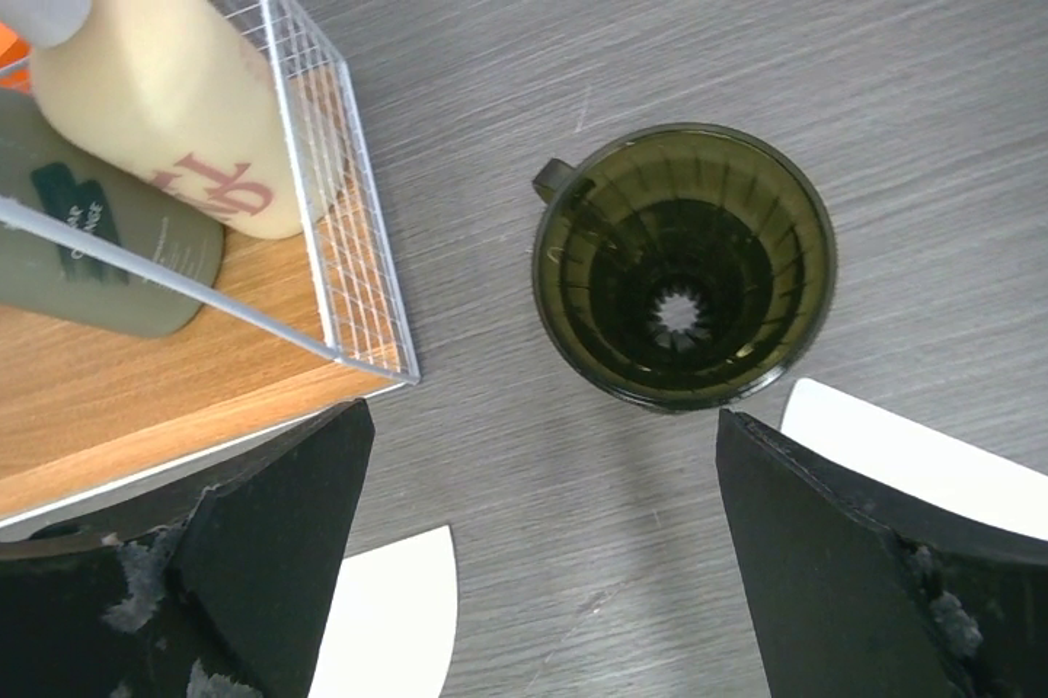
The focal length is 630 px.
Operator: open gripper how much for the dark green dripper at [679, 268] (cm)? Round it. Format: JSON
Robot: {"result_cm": 11}
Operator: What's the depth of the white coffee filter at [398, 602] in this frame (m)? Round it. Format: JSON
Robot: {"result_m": 0.30}
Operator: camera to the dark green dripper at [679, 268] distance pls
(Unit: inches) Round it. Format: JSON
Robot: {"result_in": 11}
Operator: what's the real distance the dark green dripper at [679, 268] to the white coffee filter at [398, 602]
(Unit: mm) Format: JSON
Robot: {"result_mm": 208}
